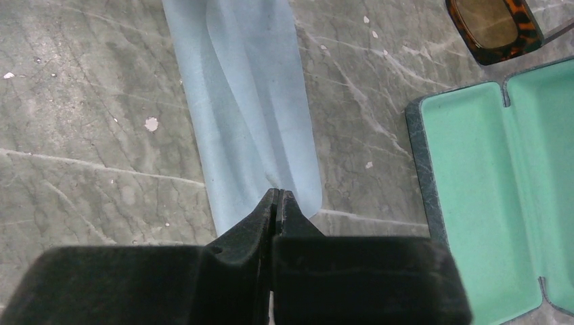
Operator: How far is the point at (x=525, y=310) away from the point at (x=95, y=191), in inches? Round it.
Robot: 11 in.
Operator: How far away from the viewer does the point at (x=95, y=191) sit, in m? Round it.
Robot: 0.15 m.
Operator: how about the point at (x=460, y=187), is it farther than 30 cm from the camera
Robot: No.
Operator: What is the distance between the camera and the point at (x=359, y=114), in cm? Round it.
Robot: 19 cm.
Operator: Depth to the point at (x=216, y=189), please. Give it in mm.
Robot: 164 mm.
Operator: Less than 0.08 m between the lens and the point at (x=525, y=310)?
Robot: No.
